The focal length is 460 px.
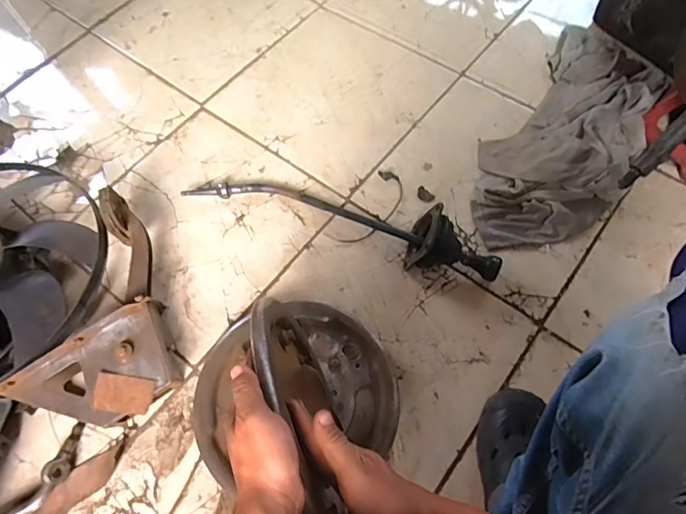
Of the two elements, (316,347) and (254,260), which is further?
(254,260)

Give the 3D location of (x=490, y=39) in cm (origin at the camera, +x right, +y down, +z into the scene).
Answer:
(32.0, -47.0, 99.4)

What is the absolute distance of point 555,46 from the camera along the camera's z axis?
946 millimetres

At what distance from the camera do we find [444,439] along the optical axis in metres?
0.68

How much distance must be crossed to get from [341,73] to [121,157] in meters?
0.48

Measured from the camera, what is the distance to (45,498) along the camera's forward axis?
642 mm

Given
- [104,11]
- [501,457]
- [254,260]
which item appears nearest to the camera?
[501,457]

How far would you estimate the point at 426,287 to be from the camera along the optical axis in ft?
2.56

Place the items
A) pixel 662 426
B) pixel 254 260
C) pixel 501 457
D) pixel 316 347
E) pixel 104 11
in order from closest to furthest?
pixel 662 426, pixel 501 457, pixel 316 347, pixel 254 260, pixel 104 11

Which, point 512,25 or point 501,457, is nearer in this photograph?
point 501,457

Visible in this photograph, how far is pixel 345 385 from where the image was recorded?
69.5 centimetres

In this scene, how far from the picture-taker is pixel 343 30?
1014 mm

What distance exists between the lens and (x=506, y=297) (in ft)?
2.50

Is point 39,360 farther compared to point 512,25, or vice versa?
point 512,25

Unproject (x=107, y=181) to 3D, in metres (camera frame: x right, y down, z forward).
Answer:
(-0.460, -0.148, 0.896)

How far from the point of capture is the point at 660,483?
31.7 centimetres

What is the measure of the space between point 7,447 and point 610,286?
95.0 cm

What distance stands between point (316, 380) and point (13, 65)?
40.28 inches

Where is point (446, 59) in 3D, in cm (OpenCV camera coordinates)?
(21.9, -41.9, 97.6)

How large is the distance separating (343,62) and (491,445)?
784 mm

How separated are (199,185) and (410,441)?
0.59 meters

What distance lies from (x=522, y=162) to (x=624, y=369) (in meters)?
0.58

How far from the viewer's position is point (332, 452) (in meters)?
0.38
